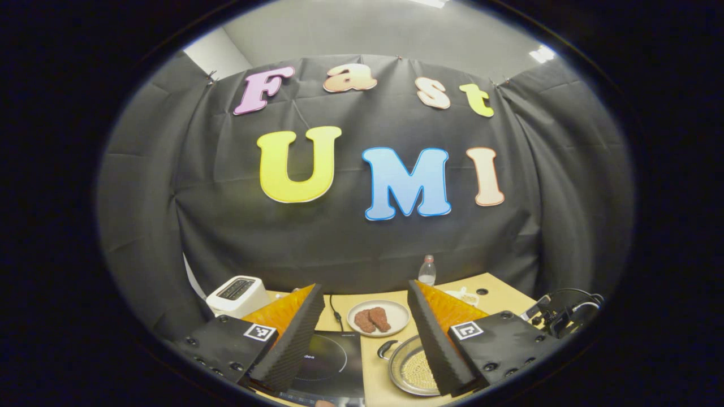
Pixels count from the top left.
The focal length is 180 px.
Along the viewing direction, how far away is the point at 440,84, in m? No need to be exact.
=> 0.76 metres
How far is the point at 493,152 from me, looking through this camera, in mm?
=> 687 millimetres
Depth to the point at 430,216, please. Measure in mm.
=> 661 millimetres
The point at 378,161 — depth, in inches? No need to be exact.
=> 26 inches
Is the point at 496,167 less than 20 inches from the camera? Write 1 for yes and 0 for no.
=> 0
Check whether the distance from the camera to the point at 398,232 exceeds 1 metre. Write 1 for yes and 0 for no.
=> 0
